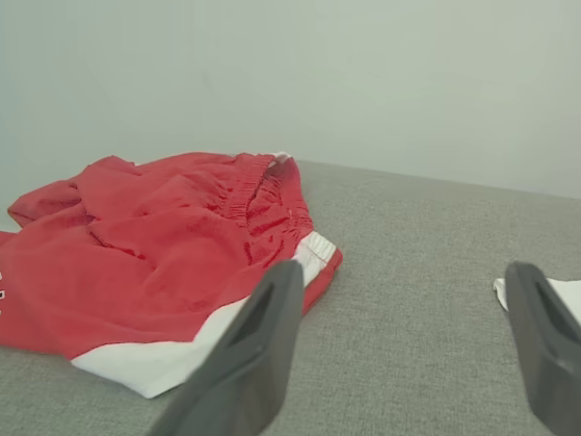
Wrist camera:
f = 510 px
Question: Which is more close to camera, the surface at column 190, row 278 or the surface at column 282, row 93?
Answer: The surface at column 190, row 278.

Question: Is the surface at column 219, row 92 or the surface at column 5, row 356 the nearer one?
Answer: The surface at column 5, row 356.

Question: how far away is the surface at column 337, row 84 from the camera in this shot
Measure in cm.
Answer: Approximately 65.6 centimetres.

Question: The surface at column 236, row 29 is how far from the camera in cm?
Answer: Approximately 66.6 centimetres.

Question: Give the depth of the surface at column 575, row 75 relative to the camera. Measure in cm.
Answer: Approximately 56.8 centimetres.

